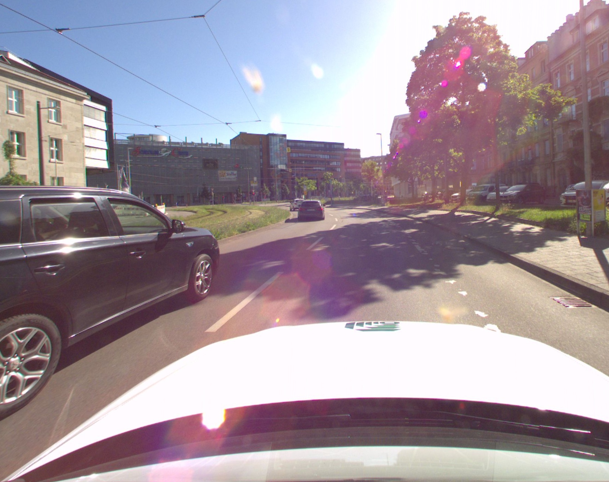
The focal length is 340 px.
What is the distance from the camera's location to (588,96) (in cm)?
725

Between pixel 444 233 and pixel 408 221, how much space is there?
261 inches

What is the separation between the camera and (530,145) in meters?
40.5

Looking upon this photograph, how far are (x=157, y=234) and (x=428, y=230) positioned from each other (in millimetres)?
11215

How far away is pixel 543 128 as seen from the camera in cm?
3653

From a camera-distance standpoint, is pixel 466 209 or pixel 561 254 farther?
pixel 466 209

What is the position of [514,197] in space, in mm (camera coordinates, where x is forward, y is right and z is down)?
(21569, 15015, -2944)

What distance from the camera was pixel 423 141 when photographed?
20334 mm

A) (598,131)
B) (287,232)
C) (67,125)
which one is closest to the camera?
(287,232)

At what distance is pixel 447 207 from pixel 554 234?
15848 millimetres

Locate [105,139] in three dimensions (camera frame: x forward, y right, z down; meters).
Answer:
(71.25, -37.56, -19.80)

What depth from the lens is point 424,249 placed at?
8896mm

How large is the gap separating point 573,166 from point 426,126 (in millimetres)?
24984

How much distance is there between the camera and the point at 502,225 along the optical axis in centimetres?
1157

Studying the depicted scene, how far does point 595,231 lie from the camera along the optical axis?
7.67 meters

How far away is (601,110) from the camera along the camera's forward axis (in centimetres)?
2586

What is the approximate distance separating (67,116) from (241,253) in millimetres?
35331

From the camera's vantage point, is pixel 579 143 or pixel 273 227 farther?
pixel 579 143

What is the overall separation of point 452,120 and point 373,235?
28.8ft

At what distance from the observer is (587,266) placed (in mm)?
5066

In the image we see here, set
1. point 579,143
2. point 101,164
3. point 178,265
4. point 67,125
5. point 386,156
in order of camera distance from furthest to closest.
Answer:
1. point 101,164
2. point 386,156
3. point 67,125
4. point 579,143
5. point 178,265

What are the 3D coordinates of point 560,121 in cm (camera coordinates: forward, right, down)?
(3300, 2982, -1337)

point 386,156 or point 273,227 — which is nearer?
point 273,227
